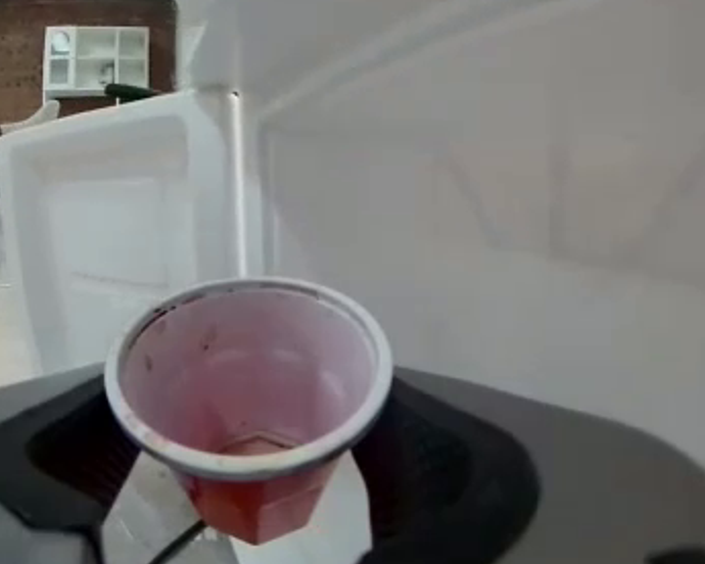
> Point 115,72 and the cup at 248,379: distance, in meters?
3.261 m
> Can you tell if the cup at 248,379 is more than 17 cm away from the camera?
no
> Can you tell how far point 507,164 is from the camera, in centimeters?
21.3 cm
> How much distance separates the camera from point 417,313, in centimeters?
27.5 cm
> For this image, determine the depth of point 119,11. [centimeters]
167.6 cm
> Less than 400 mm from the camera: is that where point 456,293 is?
yes
